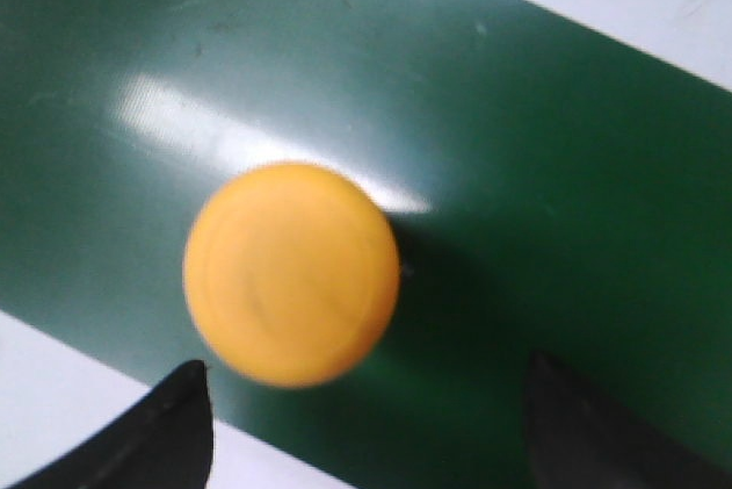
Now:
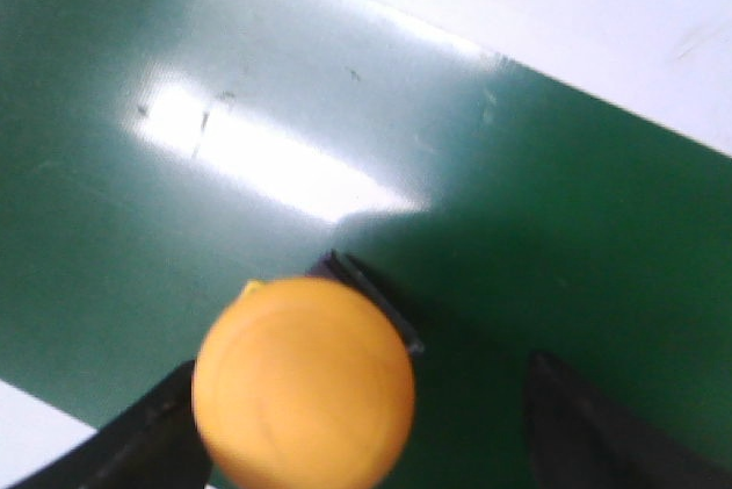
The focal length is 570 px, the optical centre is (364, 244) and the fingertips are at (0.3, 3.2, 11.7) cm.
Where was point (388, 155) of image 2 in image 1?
[376, 84]
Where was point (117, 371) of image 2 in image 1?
[112, 301]
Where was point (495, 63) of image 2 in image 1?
out of view
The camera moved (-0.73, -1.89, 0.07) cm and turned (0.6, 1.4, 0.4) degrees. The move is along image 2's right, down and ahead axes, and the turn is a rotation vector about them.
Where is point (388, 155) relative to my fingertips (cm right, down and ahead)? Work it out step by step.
In image 1: (376, 84)
Lens distortion: small
Without the rotation = (376, 84) rotated by (-0.6, -1.4, -0.4) degrees = (361, 90)
Shift in y = 90 - 155 = -65 px
Pixels from centre = 90 - 244 = -154 px
Depth = (focal length × move down - pixels from centre × move ahead) / shift = (570 × (-1.89) - (-154) × 0.07) / (-65) = (-1077.3 - (-10.78)) / (-65) = -1066.52 / (-65) = 16.4 cm
Right of the camera = (x - centre x) × depth / focal length = (388 - 364) × 16.4 / 570 = 0.7 cm
Down from the camera = (y - centre y) × depth / focal length = (155 - 244) × 16.4 / 570 = -2.6 cm
From the fingertips = (right, down, depth) - fingertips = (0.7, -2.6, 16.4) - (0.3, 3.2, 11.7) = (0.4, -5.8, 4.7) cm
Between the fingers? no
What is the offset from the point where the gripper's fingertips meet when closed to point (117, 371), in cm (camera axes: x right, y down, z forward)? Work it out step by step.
In image 1: (112, 301)
Lens distortion: small
Without the rotation = (112, 301) rotated by (-0.6, -1.4, -0.4) degrees = (95, 310)
Shift in y = 310 - 371 = -61 px
Pixels from centre = 310 - 244 = 66 px
Depth = (focal length × move down - pixels from centre × move ahead) / shift = (570 × (-1.89) - 66 × 0.07) / (-61) = (-1077.3 - 4.62) / (-61) = -1081.92 / (-61) = 17.7 cm
Right of the camera = (x - centre x) × depth / focal length = (117 - 364) × 17.7 / 570 = -7.7 cm
Down from the camera = (y - centre y) × depth / focal length = (371 - 244) × 17.7 / 570 = 3.9 cm
From the fingertips = (right, down, depth) - fingertips = (-7.7, 3.9, 17.7) - (0.3, 3.2, 11.7) = (-8.0, 0.7, 6.0) cm
Between the fingers? no
